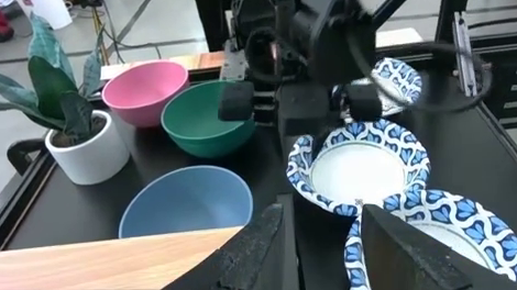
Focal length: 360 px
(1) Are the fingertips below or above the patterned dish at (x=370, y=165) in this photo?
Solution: Below.
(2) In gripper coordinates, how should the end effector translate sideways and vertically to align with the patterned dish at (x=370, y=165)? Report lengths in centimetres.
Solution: 10.1 cm right, then 13.0 cm down.
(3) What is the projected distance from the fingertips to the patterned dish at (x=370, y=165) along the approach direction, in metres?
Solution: Approximately 0.381 m.
